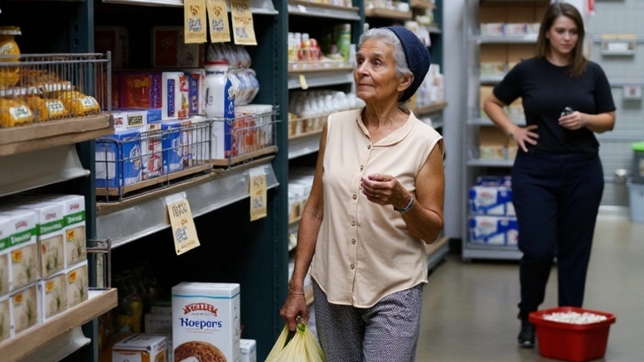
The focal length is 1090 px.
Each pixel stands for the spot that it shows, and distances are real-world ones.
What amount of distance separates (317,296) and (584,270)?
3055mm

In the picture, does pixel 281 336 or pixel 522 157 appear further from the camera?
pixel 522 157

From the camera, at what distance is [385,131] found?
3.33 m

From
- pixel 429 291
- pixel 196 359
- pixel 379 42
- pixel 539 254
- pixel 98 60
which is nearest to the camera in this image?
pixel 98 60

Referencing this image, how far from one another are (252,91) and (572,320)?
2.45 meters

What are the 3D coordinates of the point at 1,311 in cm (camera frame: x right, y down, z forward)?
(-67, 27, 231)

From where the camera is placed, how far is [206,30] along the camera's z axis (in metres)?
4.00

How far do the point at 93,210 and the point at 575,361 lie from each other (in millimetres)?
3746

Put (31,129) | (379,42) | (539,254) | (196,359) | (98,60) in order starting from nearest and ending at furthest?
1. (31,129)
2. (98,60)
3. (379,42)
4. (196,359)
5. (539,254)

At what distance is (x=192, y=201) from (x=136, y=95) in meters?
0.40

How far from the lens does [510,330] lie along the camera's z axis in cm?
675

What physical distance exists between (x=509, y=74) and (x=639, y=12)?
6.46 meters

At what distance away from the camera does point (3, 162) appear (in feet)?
7.92

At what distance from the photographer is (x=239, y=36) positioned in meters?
4.09

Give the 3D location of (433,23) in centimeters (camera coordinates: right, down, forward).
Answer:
(94, -132, 908)

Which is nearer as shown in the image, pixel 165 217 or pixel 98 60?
pixel 98 60

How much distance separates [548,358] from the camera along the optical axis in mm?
6043

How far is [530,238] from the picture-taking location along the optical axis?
19.6ft

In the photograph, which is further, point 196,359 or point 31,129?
point 196,359

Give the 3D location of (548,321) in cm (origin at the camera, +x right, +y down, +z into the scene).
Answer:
(124, 77, 592)

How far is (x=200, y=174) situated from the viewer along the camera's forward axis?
388 centimetres

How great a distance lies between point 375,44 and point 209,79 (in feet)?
3.24

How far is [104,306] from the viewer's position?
2.80 meters
